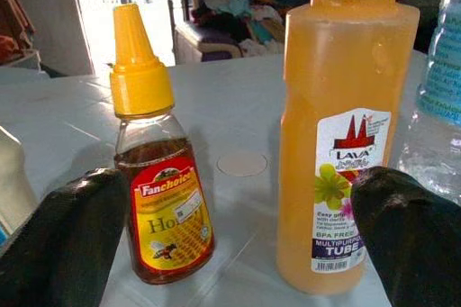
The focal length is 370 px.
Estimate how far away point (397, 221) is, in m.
0.077
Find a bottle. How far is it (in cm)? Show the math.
Position in the image: (171, 232)
Edge pixels: (131, 3), (177, 279)
Apparent size = √((177 − 131)² + (279 − 3)²) = 280 px
Physical size ≈ 16.3 cm
Depth = focal length × physical size / apparent size = 370 × 16.3 / 280 = 21.5 cm
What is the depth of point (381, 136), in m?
0.168
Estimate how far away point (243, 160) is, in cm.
37.7
